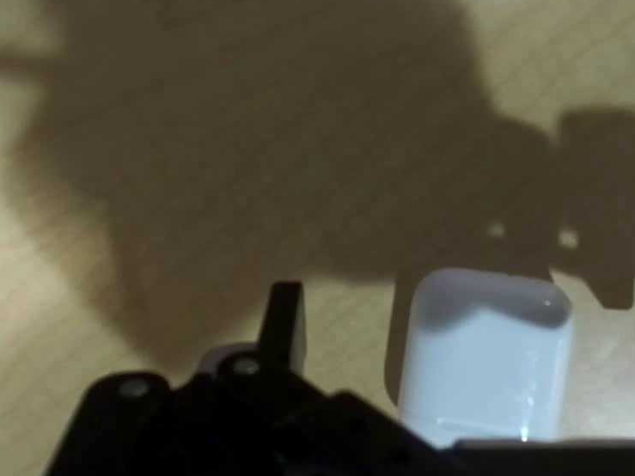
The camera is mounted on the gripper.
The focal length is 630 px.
Which is nearer to the camera, would you say: the point at (9, 417) or the point at (589, 195)? the point at (589, 195)
What's the camera depth reading for the point at (611, 75) (centimeters)? 18.1 centimetres
Find the depth of the point at (587, 51). (Unit: centimeters) 18.2 centimetres
Could you estimate how much farther the point at (12, 377) is from the camera than the point at (512, 15) (centimeters)? 4.0 centimetres
